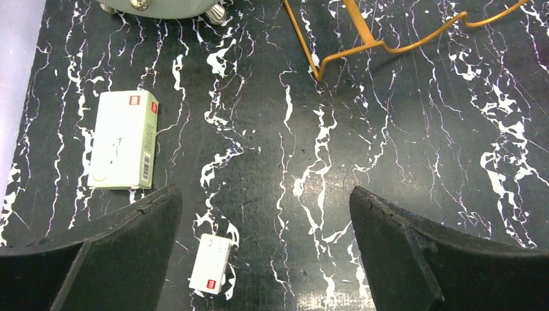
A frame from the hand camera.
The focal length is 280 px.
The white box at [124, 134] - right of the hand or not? nope
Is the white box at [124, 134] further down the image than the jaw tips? Nope.
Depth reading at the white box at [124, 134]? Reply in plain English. Roughly 307 mm.
